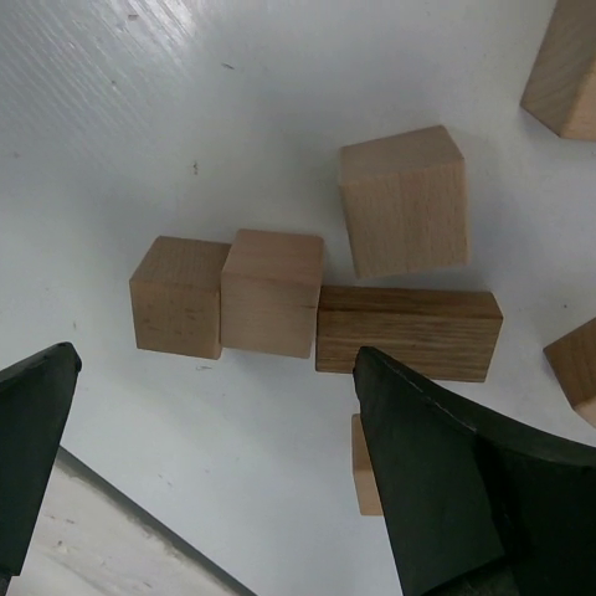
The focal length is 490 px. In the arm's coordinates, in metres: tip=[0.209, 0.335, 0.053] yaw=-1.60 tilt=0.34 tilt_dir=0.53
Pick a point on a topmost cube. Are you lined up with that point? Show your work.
Topmost cube: pixel (573, 86)
Spot straight below the gripper: (222, 332)
Error right in the image ≈ 0.080 m
Error up in the image ≈ 0.077 m
Image right, in the arm's axes = (cos(yaw), sin(yaw)) = (cos(-1.60), sin(-1.60)) = (-0.029, -1.000)
Image up, in the arm's axes = (-sin(yaw), cos(yaw)) = (1.000, -0.029)
Move = error right × image right + error up × image up = 0.080 × (-0.029, -1.000) + 0.077 × (1.000, -0.029) = (0.075, -0.082) m
Target = tip + move = (0.209, 0.335) + (0.075, -0.082) = (0.284, 0.253) m
Distance to move = √(0.075² + (-0.082)²) = 0.111 m
Lined up (within 0.02 m)? 0.111 ≥ 0.02, so no
